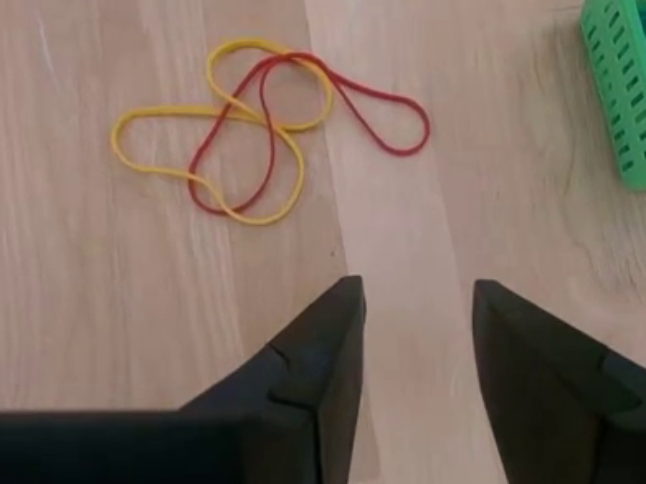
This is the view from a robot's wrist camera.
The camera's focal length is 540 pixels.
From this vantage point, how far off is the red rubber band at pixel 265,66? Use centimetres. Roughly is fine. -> 24cm
